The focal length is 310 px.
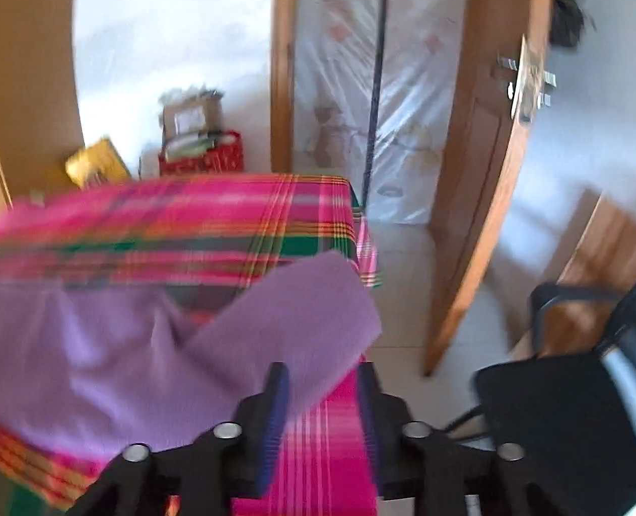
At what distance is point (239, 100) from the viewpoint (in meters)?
1.115

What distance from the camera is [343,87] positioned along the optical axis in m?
1.347

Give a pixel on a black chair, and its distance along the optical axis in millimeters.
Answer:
[573, 397], 430 millimeters

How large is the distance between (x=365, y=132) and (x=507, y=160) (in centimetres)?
104.9

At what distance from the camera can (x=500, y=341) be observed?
1043mm

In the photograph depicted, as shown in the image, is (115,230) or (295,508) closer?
(295,508)

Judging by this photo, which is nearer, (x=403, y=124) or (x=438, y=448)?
(x=438, y=448)

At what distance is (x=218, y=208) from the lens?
1.137 ft

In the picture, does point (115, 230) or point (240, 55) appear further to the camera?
point (240, 55)

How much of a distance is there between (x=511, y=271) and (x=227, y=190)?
112.6 centimetres

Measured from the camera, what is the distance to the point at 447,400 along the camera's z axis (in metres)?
0.837

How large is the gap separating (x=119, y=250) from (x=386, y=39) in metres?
1.487

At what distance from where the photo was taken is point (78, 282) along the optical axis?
9.21 inches

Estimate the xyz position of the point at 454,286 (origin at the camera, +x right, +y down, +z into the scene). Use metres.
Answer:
(0.384, 0.075, 0.812)

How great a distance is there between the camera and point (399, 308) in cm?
118.1

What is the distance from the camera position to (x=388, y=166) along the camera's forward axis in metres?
1.601

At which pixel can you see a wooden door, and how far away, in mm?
(487, 156), 636 mm

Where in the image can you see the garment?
[296,307]

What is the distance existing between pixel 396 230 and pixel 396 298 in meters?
0.561

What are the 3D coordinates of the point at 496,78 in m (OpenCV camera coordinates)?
(0.385, -0.411, 0.519)
